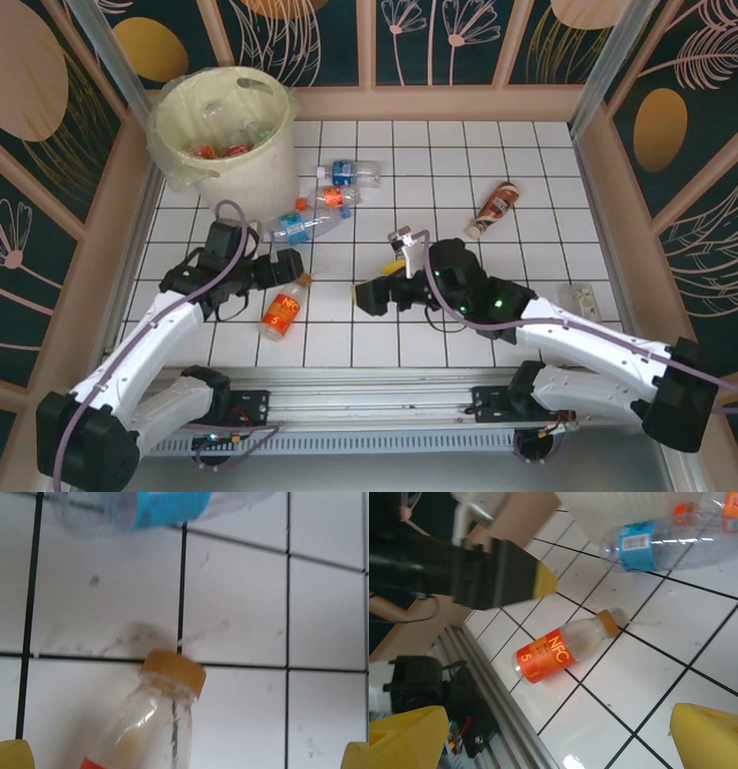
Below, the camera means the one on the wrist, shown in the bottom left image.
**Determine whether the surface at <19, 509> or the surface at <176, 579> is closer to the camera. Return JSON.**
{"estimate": "surface at <19, 509>"}

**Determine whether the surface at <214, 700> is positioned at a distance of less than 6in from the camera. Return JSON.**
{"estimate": false}

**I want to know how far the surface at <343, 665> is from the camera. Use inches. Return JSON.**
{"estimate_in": 11.5}

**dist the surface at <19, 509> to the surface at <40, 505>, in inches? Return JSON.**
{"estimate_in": 0.5}

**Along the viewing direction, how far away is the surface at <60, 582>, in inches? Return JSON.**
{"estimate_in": 7.8}

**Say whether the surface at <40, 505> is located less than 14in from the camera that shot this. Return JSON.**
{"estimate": true}

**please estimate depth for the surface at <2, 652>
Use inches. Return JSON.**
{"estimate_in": 7.1}

